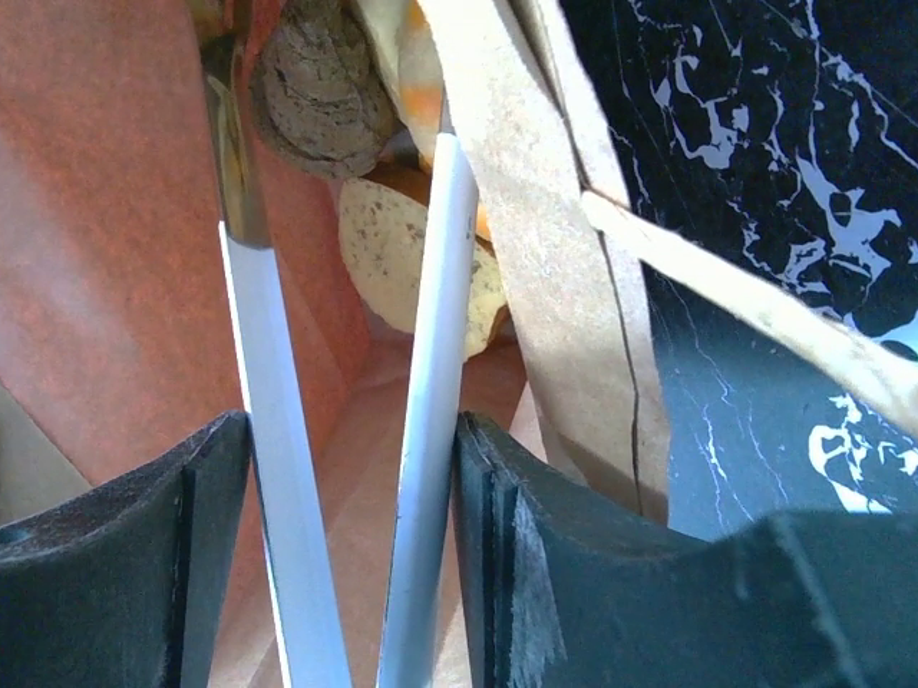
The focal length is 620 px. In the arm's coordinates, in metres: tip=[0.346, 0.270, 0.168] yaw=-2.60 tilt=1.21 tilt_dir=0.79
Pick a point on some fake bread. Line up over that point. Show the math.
Fake bread: at (385, 199)
Spot straight below the gripper: (837, 237)
Offset right in the image ≈ -0.109 m
Offset up in the image ≈ -0.064 m, ignoring height (the point only appears above the landing spot because of the viewpoint)
Image right, in the arm's axes = (cos(yaw), sin(yaw)) = (cos(-2.60), sin(-2.60)) = (-0.857, -0.516)
Image up, in the arm's axes = (-sin(yaw), cos(yaw)) = (0.516, -0.857)
Move = offset right × image right + offset up × image up = -0.109 × (-0.857, -0.516) + (-0.064) × (0.516, -0.857) = (0.060, 0.111) m
Goal = tip + move = (0.346, 0.270) + (0.060, 0.111) = (0.406, 0.381) m
Length of the move = √(0.060² + 0.111²) = 0.126 m
Lined up to begin with (within 0.02 m)? 0.126 ≥ 0.02, so no
